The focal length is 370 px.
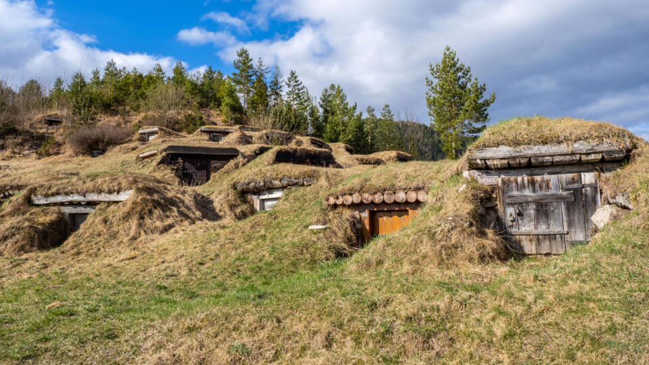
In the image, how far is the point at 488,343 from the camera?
16.8 feet

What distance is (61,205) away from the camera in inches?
610

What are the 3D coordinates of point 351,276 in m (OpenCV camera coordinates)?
(0.61, 2.12, 8.29)

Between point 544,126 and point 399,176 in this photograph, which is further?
point 399,176

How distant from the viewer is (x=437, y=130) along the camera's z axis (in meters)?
31.5

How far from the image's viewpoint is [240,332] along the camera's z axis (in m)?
5.99

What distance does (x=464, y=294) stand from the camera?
20.8ft

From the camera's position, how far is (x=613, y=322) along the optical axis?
16.4 ft

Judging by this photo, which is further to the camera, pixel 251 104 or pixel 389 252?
pixel 251 104

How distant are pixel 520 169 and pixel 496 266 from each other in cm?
284

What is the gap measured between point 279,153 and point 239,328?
1653cm

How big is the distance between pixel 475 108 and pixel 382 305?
2696 cm

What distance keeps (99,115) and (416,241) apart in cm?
5422

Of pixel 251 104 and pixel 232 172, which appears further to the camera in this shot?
pixel 251 104

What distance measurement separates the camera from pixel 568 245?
28.1ft

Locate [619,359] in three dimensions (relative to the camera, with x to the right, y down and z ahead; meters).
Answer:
(3.50, 2.11, 4.38)

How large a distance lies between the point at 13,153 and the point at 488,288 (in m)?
44.4

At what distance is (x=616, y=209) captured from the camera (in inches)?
312

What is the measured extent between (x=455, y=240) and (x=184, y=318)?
5.83 metres

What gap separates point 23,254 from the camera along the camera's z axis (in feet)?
41.2

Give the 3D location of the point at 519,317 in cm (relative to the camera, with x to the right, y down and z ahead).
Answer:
(292, 202, 552)

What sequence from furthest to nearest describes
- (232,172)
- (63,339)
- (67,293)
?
1. (232,172)
2. (67,293)
3. (63,339)

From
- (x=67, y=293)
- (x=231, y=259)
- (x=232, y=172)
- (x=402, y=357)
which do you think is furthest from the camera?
(x=232, y=172)
